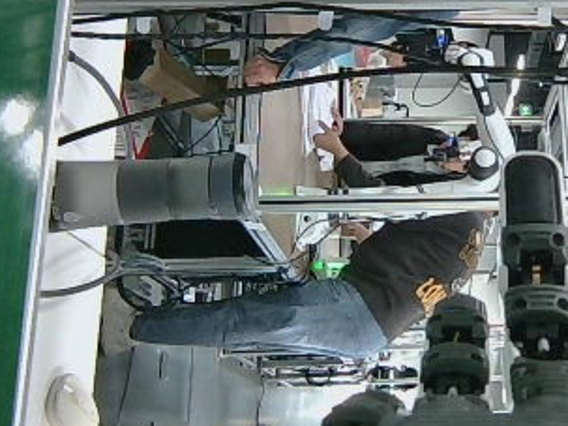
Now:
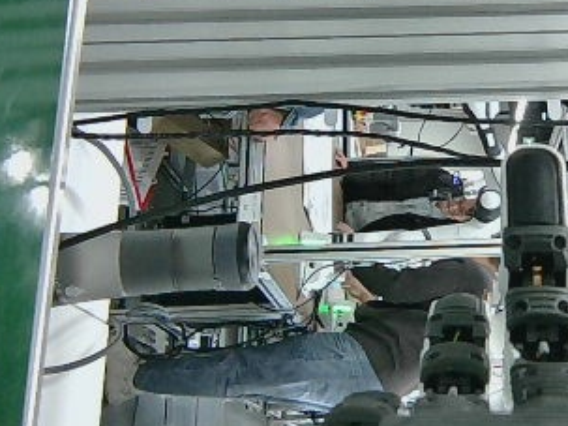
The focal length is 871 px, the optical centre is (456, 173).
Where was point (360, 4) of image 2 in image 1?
out of view
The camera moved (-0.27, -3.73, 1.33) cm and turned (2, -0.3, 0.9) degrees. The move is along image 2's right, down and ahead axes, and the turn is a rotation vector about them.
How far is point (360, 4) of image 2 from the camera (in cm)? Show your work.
Same point in image 1: out of view, so can't triangulate
Depth ≈ 48.4 cm
